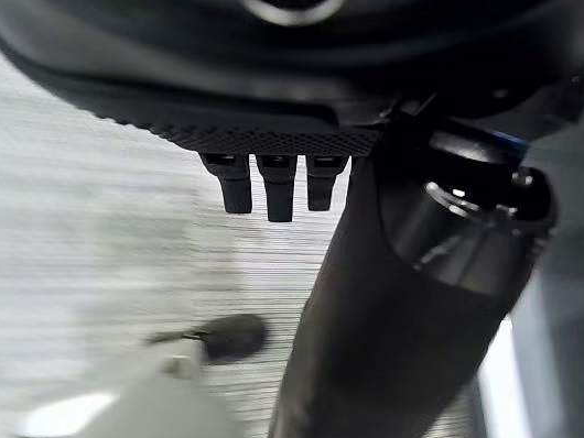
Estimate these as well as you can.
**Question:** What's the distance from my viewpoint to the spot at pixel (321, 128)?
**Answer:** 69 mm

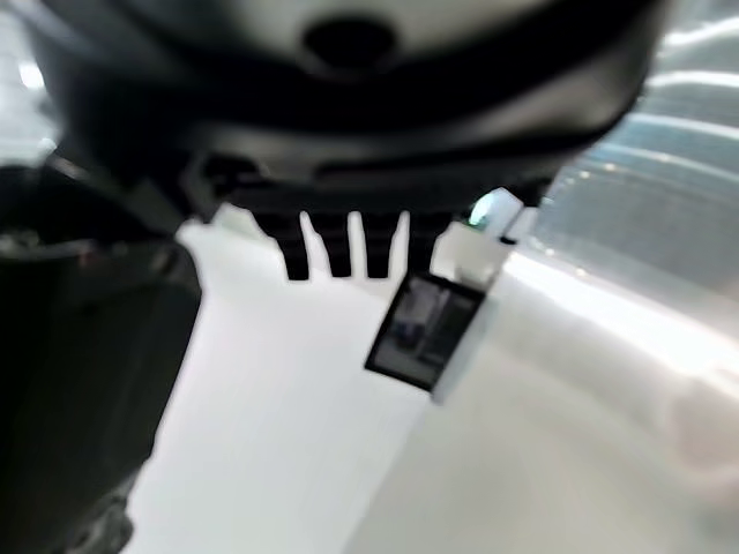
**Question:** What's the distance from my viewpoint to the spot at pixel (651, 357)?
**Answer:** 177 mm

